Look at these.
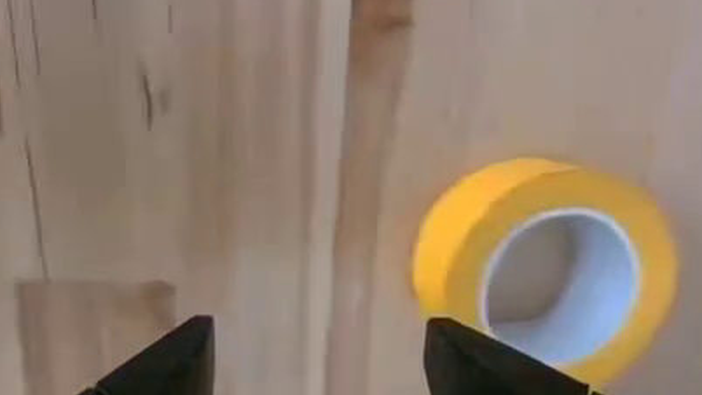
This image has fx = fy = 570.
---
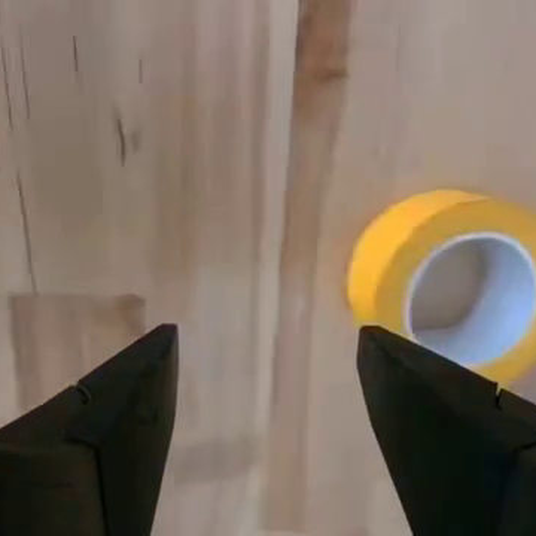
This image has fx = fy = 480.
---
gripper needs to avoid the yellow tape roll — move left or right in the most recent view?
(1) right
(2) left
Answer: 2
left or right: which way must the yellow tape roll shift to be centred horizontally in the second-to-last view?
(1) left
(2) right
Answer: 1
